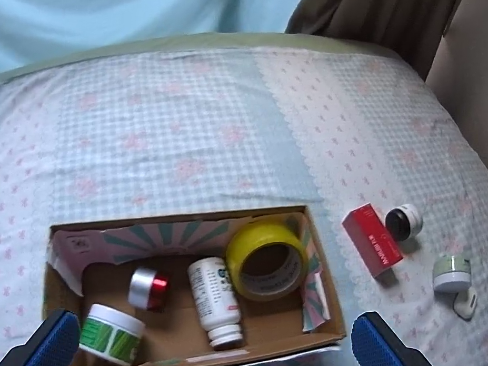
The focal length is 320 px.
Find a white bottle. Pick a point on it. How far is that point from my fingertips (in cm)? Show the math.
Where the fingertips would meet: at (217, 305), depth ≈ 13.1 cm
White bottle: at (218, 308), depth ≈ 36.3 cm
Forward = object depth − fingertip depth = 36.3 − 13.1 = 23.2 cm
Right of the fingertips ≈ 0.0 cm
Down from the fingertips ≈ 6.5 cm
Distance = √(forward² + right² + down²) = √(23.2² + 0.0² + 6.5²) = 24.1 cm
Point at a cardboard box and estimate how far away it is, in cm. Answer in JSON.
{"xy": [282, 327], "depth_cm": 39.6}
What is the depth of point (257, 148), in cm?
53.4
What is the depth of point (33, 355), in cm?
8.0
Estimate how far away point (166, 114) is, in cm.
55.8
